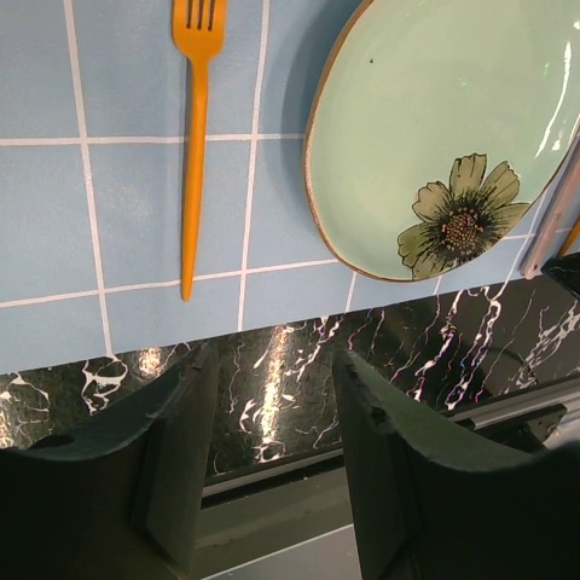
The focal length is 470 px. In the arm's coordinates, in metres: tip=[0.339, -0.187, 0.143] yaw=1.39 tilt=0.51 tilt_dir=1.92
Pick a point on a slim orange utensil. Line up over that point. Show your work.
Slim orange utensil: pixel (198, 18)
Spot straight below the gripper: (172, 201)
Gap right in the picture ≈ 0.020 m
Gap up in the picture ≈ 0.083 m
Picture right, in the arm's axes = (cos(yaw), sin(yaw)) = (cos(1.39), sin(1.39)) = (0.180, 0.984)
Picture up, in the arm's axes = (-sin(yaw), cos(yaw)) = (-0.984, 0.180)
Move = gap right × picture right + gap up × picture up = 0.020 × (0.180, 0.984) + 0.083 × (-0.984, 0.180) = (-0.078, 0.035) m
Target = tip + move = (0.339, -0.187) + (-0.078, 0.035) = (0.261, -0.152) m
Distance to move = √((-0.078)² + 0.035²) = 0.085 m
Lined up before the move (within 0.02 m)? 0.085 ≥ 0.02, so no
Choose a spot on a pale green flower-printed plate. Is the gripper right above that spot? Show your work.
Pale green flower-printed plate: pixel (451, 102)
Spot straight below the gripper: (172, 201)
Gap right in the picture ≈ 0.165 m
Gap up in the picture ≈ 0.037 m
Picture right, in the arm's axes = (cos(yaw), sin(yaw)) = (cos(1.39), sin(1.39)) = (0.180, 0.984)
Picture up, in the arm's axes = (-sin(yaw), cos(yaw)) = (-0.984, 0.180)
Move = gap right × picture right + gap up × picture up = 0.165 × (0.180, 0.984) + 0.037 × (-0.984, 0.180) = (-0.007, 0.169) m
Target = tip + move = (0.339, -0.187) + (-0.007, 0.169) = (0.332, -0.018) m
Distance to move = √((-0.007)² + 0.169²) = 0.169 m
Lined up (within 0.02 m)? 0.169 ≥ 0.02, so no
